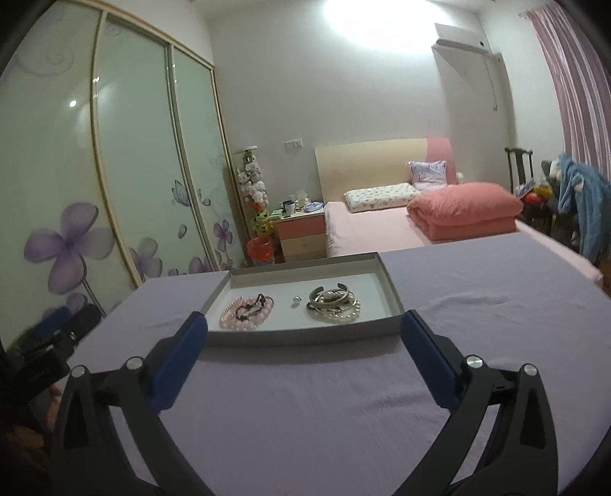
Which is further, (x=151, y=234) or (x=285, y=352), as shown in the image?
(x=151, y=234)

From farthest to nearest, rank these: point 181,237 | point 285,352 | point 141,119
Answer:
1. point 181,237
2. point 141,119
3. point 285,352

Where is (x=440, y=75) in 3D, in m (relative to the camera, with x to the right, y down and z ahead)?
(1.480, -1.889, 1.697)

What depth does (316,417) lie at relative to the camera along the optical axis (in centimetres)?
20.0

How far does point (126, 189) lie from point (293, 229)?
1472 millimetres

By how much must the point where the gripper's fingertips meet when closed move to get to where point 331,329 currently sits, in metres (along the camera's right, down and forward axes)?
(0.033, 0.066, 0.158)

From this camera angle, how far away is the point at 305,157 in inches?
86.74

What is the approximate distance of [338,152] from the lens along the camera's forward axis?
2.106m

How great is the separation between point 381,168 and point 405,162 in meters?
0.266

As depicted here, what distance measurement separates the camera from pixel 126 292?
816mm

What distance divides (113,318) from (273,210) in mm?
2067

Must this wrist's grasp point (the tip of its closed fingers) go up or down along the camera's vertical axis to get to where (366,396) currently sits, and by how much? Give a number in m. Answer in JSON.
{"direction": "down", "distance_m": 0.125}

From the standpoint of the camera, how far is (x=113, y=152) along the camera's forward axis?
78.4cm

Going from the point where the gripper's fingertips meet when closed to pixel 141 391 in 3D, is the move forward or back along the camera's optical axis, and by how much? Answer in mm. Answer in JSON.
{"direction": "back", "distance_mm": 80}

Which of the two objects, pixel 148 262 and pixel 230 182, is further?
pixel 230 182

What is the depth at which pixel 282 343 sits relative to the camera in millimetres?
307

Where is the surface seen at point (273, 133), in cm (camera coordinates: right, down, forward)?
(-30.7, -114.8, 213.0)

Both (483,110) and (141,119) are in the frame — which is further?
(483,110)

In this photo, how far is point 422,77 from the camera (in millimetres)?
1747

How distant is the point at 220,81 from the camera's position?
191.4cm

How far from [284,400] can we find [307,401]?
0.026m

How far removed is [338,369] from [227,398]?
5.63 inches

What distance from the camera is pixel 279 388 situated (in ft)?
0.802

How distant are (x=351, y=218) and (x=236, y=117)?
1.575 m

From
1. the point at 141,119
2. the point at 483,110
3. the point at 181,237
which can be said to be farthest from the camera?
the point at 483,110

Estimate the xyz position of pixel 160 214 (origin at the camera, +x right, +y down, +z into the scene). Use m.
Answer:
(-0.851, -0.200, 1.189)

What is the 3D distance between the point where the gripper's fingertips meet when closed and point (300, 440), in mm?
161
